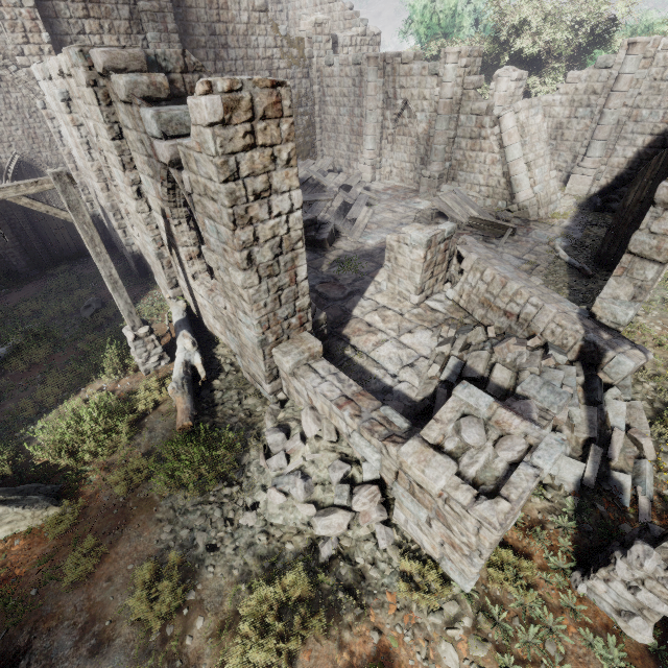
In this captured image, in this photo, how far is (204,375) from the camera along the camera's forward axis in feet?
25.8

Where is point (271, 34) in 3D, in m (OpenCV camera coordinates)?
(-3.36, -16.16, 18.05)

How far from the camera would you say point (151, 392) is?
7.82 m

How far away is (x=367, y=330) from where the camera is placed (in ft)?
29.4

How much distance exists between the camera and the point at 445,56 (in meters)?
14.7

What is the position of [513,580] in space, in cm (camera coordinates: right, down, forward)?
(243, 335, 454)

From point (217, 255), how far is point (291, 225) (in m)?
1.44

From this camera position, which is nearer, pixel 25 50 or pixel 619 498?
pixel 619 498

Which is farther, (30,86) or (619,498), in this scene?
(30,86)

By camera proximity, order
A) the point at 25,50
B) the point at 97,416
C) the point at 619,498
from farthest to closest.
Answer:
the point at 25,50, the point at 97,416, the point at 619,498

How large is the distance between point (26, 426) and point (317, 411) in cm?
678

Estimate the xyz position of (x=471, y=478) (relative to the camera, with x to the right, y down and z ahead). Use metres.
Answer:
(1.62, 1.70, 3.94)

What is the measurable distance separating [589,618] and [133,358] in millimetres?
10099

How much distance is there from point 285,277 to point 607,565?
6048mm

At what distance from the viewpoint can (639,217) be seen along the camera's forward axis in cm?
989

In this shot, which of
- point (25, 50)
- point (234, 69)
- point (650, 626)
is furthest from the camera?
point (234, 69)

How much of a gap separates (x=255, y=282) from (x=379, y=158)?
1731cm

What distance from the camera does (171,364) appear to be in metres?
8.92

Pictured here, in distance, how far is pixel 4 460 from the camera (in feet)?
22.0

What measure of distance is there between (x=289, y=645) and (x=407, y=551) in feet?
6.32

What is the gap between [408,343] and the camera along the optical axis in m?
8.46

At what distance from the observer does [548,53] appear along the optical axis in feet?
62.8
